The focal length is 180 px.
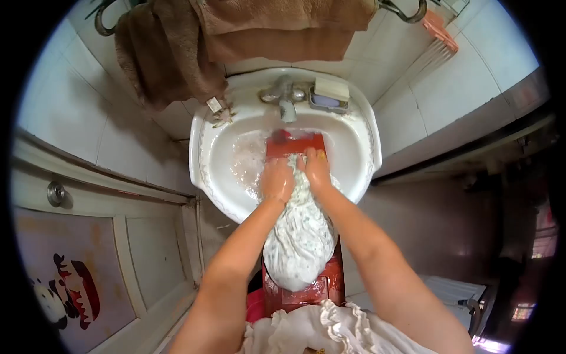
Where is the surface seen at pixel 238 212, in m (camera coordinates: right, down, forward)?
(-0.132, 0.083, 0.463)

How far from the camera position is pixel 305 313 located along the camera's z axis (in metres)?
0.265

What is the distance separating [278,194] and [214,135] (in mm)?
262

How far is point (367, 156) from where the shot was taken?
1.699ft

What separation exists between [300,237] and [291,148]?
11.52 inches

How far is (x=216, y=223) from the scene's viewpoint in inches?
46.99

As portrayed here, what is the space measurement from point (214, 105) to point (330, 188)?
361 mm

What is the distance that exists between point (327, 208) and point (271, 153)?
255mm

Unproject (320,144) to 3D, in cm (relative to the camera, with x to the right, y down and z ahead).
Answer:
(10.6, -12.2, 58.6)

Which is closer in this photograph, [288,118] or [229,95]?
[288,118]

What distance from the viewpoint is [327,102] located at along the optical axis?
0.506m

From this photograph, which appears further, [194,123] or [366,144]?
[366,144]

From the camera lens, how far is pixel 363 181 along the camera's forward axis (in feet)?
1.679

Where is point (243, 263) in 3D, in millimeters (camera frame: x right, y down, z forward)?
(-79, 144, 288)

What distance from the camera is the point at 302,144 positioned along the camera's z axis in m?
0.581

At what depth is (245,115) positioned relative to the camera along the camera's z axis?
0.510 meters

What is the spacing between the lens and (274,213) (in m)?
0.396

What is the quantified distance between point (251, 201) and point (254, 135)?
21.8 centimetres

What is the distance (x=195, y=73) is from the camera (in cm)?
29.2

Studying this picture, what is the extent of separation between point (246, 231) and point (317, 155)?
26.9cm
